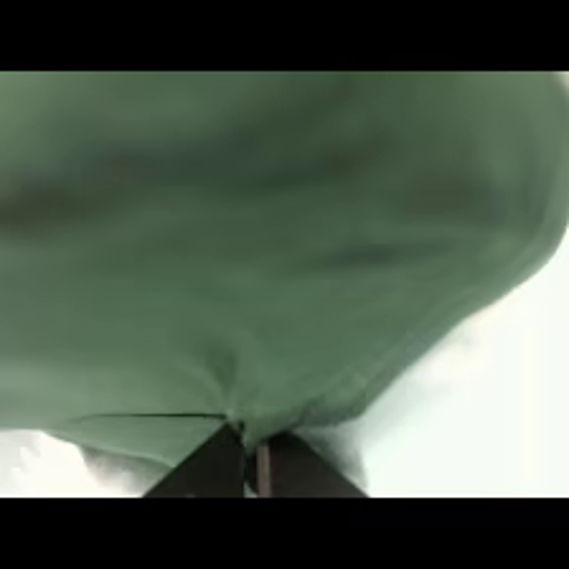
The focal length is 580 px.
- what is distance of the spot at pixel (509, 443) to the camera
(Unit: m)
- 0.242 metres
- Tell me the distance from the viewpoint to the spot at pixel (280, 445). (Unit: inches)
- 6.4 inches
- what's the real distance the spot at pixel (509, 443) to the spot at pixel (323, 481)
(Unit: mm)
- 138 millimetres
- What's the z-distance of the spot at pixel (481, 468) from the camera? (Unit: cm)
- 24.8 centimetres
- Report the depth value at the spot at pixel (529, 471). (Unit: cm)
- 24.1 centimetres
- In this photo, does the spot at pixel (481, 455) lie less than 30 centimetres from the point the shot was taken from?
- Yes
